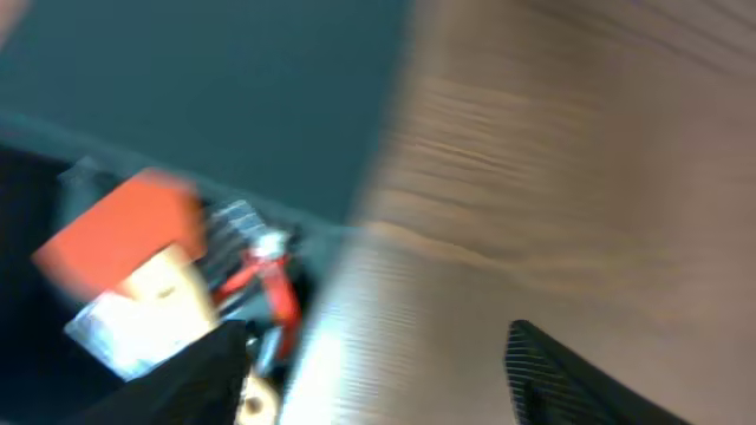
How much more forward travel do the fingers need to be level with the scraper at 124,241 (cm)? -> Projected onto the approach axis, the distance from the fingertips to the scraper at 124,241 comes to 14.1 centimeters.
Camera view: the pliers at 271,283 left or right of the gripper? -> For alignment with the pliers at 271,283, the direction of travel is left.
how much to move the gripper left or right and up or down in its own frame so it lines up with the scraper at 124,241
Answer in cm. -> To center the scraper at 124,241 on the tool axis, the gripper moves 16.1 centimeters left and 4.8 centimeters down.
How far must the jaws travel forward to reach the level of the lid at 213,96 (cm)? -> Looking down the gripper's axis, the fingertips are behind the lid at 213,96 by 14.3 centimeters.
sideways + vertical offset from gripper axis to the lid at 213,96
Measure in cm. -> For a straight-on approach to the lid at 213,96, shift the end effector 8.9 centimeters left and 4.2 centimeters up.
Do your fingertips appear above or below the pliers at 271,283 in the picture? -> In the picture, the fingertips are below the pliers at 271,283.
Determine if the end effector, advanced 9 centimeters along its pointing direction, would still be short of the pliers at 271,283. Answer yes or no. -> yes
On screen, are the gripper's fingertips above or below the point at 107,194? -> In the frame, the gripper's fingertips are below the point at 107,194.
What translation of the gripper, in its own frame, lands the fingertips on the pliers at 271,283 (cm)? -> The hand-frame displacement from the fingertips to the pliers at 271,283 is 7.3 centimeters left, 8.6 centimeters down and 14.9 centimeters forward.
